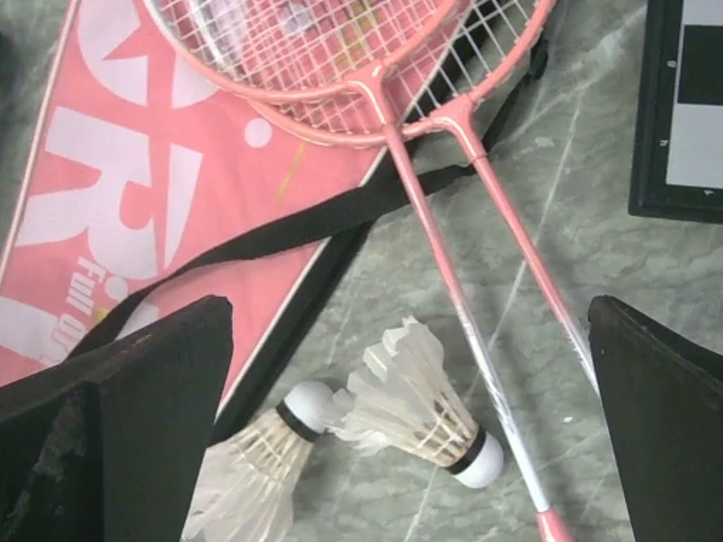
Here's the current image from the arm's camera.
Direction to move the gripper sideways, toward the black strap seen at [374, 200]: left.
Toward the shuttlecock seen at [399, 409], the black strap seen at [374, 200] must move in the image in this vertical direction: down.
